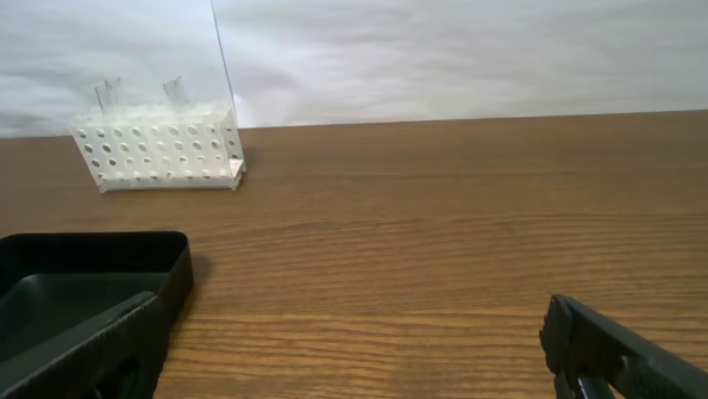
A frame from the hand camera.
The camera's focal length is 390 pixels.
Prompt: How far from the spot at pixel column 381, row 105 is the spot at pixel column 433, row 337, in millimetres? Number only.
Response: 415

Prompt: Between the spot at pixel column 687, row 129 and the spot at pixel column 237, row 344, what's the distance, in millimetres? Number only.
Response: 652

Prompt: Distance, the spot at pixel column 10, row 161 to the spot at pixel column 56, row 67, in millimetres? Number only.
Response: 157

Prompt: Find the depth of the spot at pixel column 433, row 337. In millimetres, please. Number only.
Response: 286

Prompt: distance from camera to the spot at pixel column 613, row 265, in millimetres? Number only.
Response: 336

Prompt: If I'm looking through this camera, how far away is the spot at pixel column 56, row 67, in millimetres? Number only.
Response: 591

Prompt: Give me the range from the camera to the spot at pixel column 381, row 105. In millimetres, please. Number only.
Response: 617

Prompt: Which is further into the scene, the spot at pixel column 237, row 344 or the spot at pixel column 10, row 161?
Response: spot at pixel column 10, row 161

